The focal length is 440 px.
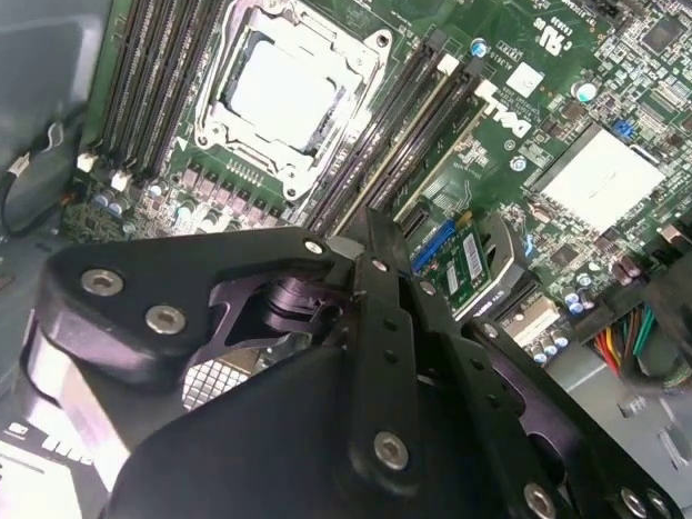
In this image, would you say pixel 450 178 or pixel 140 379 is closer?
pixel 140 379

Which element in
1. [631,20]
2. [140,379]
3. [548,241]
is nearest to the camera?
[140,379]

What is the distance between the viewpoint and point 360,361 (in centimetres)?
8.1

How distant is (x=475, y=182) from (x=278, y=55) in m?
0.121

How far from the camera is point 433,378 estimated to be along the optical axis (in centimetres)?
10.2

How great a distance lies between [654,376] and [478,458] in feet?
0.655

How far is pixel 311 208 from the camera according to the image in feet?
0.847

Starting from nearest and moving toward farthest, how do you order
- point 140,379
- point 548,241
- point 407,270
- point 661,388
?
point 140,379 → point 407,270 → point 661,388 → point 548,241

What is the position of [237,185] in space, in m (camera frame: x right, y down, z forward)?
(-0.063, -0.043, 0.255)

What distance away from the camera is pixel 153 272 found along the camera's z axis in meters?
0.082

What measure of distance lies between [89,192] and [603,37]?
29.1 centimetres

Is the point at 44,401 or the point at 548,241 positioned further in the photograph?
the point at 548,241

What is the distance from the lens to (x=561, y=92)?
0.208 m

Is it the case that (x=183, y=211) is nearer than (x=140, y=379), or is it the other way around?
(x=140, y=379)

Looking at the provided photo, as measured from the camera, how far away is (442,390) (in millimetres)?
95

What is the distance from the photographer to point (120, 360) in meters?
0.069

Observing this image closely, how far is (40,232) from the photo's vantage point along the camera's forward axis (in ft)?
0.847

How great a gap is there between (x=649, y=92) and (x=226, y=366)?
10.98 inches

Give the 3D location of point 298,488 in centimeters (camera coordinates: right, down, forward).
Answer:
(-0.7, 3.2, 6.1)

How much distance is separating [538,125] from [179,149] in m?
0.192

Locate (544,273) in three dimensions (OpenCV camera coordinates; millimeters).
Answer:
(121, 9, 266)

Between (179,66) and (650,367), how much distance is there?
0.944 ft

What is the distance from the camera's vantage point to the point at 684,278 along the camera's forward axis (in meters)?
0.214
